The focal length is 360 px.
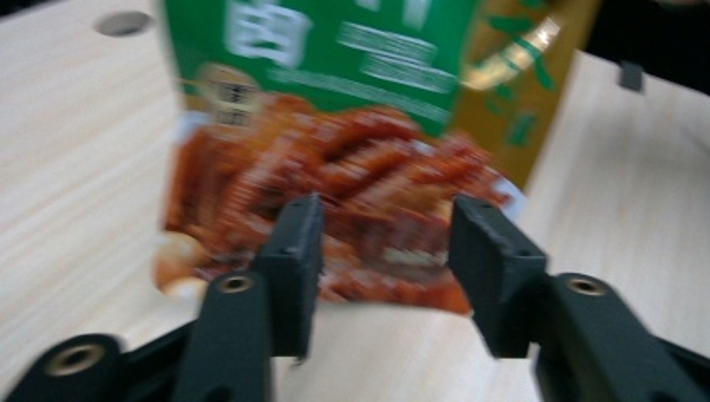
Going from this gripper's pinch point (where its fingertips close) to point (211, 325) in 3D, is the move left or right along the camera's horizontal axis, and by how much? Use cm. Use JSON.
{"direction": "left", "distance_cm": 3.3}

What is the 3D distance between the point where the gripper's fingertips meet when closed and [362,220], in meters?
0.055

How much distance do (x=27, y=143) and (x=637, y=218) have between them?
41.5cm

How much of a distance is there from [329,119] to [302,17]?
4.2cm

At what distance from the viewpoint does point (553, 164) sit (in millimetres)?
264

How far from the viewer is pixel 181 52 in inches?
6.10

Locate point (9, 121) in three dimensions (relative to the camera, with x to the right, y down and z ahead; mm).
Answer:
(-248, -57, 259)

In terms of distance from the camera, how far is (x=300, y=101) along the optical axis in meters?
0.159

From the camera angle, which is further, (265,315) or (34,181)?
(34,181)

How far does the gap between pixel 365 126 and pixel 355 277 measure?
2.96 inches

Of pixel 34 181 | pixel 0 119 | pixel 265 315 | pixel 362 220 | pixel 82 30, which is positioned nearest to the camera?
pixel 265 315

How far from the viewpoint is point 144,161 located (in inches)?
9.59

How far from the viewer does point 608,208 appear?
24.3 cm

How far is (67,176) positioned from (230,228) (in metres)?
0.146

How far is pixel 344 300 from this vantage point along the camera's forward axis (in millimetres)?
192

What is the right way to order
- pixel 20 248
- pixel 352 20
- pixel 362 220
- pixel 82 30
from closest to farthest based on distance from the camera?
pixel 352 20, pixel 362 220, pixel 20 248, pixel 82 30

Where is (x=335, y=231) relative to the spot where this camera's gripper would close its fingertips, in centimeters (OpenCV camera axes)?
(-1.9, 0.7, 5.8)

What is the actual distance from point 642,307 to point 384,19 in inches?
8.19

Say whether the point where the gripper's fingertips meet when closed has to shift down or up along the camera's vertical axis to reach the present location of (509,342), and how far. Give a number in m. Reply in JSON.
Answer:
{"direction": "down", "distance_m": 0.022}

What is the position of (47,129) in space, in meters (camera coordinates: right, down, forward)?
(-0.219, -0.051, 0.256)

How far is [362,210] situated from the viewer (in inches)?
6.54

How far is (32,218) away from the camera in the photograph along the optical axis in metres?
0.213

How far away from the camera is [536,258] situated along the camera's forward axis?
2.79 inches

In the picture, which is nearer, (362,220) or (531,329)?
(531,329)

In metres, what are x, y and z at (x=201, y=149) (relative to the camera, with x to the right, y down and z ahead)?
(-0.070, -0.024, 0.166)

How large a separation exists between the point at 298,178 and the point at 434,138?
63 mm

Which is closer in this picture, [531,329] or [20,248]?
[531,329]
